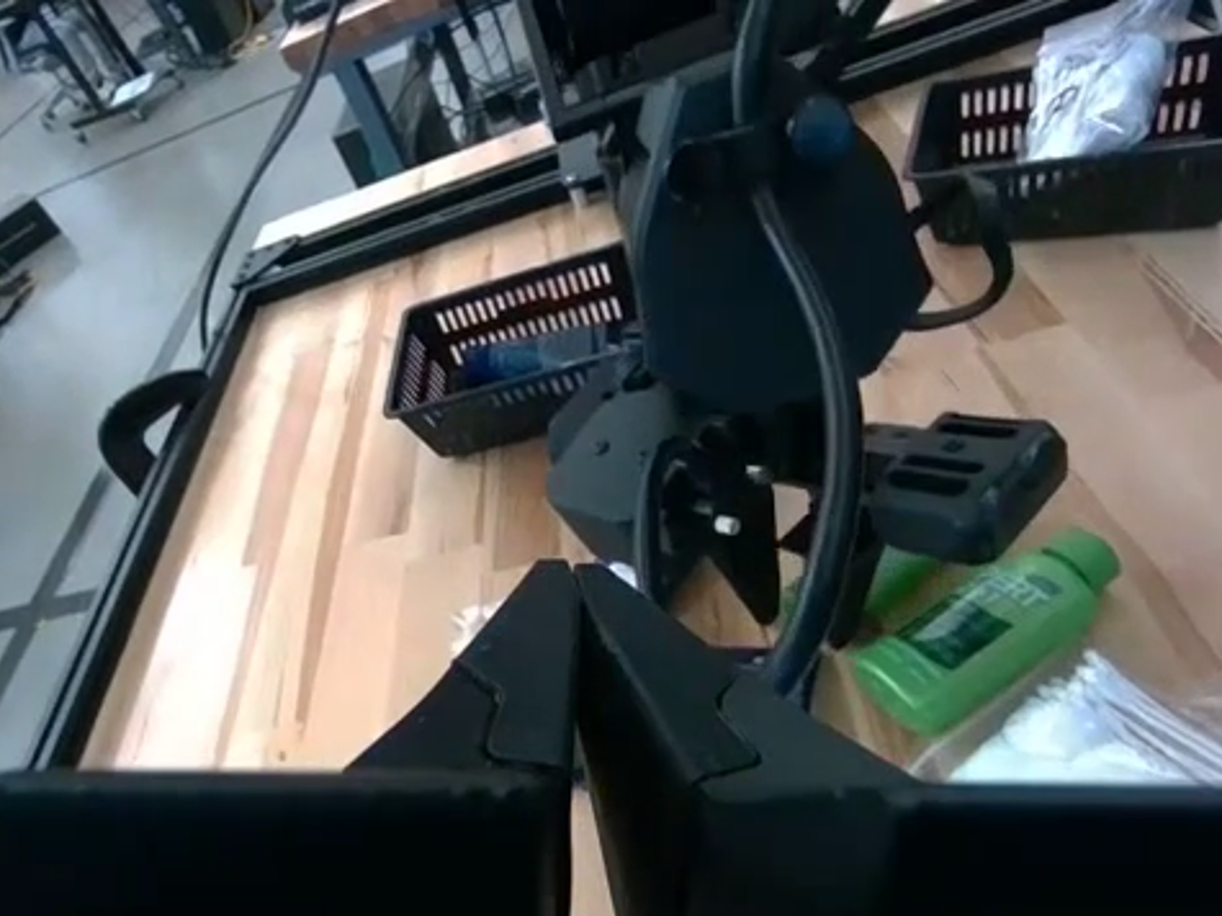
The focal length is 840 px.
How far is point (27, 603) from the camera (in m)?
2.146
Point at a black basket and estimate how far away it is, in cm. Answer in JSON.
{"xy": [1169, 183], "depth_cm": 40.3}
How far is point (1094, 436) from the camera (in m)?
0.358
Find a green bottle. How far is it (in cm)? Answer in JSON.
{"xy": [1014, 616], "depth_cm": 29.5}
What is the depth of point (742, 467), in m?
0.260
